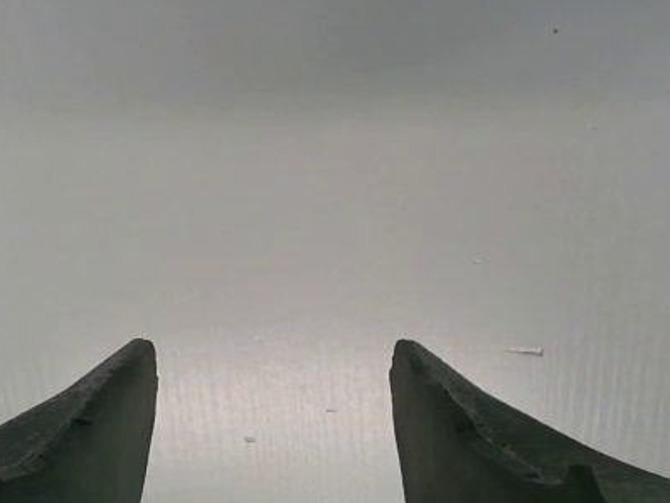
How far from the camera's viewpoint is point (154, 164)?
0.236m

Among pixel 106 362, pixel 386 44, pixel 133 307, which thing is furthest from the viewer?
pixel 133 307

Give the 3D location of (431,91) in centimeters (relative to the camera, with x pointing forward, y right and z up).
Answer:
(23.1, 3.3, 5.5)

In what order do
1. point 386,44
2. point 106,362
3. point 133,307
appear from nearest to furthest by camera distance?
point 106,362 → point 386,44 → point 133,307

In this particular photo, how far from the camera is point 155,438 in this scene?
261 mm

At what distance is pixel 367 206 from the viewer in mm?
240

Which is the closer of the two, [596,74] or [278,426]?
[596,74]

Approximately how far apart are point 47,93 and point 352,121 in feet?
0.360

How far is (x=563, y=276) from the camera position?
0.246 metres

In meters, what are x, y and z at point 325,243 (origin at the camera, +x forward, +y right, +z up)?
(0.243, -0.004, 0.003)

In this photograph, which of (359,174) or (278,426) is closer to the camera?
(359,174)

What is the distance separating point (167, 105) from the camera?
9.12 inches

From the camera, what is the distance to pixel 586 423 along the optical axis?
0.849ft

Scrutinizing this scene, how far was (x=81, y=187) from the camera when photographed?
0.238 m

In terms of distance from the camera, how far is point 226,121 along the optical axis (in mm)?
233

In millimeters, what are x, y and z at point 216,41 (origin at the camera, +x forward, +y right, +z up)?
(227, -41, 73)

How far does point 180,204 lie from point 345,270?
2.58 inches

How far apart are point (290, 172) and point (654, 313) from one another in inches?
5.61

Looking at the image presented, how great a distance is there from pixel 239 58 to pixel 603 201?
13.7 centimetres

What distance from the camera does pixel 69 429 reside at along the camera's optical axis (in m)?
0.088

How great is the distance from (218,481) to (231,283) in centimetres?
8.6

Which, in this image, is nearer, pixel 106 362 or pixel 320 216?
pixel 106 362

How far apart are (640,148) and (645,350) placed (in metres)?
0.075
